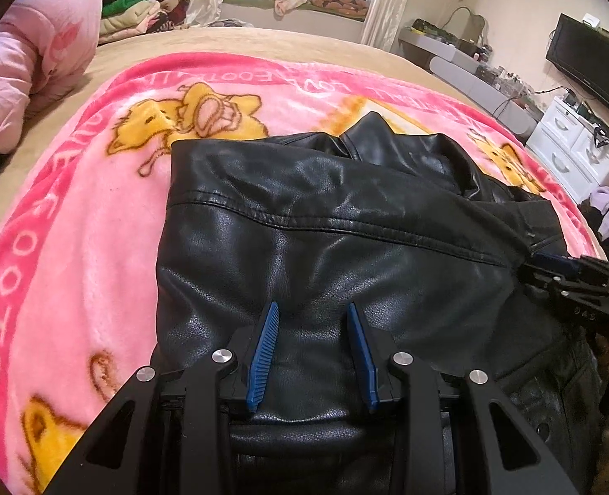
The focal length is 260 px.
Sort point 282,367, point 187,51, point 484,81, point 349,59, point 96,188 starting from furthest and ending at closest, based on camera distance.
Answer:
point 484,81 → point 349,59 → point 187,51 → point 96,188 → point 282,367

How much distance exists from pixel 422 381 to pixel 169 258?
0.120m

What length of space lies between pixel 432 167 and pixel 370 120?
9.0 cm

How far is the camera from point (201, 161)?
149mm

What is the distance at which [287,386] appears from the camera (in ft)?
0.296

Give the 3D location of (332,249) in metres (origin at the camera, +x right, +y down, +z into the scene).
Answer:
(0.014, 0.001, 0.133)

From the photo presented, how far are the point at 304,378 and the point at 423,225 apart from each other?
11.9 centimetres

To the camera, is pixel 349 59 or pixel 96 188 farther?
pixel 349 59

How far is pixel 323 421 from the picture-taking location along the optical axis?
83mm

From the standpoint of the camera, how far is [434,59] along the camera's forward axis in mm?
1575

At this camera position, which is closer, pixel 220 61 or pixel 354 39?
pixel 220 61

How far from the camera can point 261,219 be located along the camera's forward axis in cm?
13.7

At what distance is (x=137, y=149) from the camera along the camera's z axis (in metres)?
0.202

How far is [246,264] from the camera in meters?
0.123

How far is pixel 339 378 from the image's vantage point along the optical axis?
0.316 feet

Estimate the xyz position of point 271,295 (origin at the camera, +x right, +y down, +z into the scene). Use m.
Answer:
(-0.016, 0.022, 0.119)

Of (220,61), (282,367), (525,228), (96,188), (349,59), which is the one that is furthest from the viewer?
(349,59)

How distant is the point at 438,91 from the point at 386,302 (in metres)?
0.934

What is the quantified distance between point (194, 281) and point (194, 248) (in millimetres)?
17

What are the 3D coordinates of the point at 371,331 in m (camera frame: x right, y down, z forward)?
(0.026, 0.033, 0.095)

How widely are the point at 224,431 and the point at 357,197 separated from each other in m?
0.137

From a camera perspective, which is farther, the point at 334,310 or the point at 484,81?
the point at 484,81

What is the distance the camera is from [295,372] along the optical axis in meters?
0.095
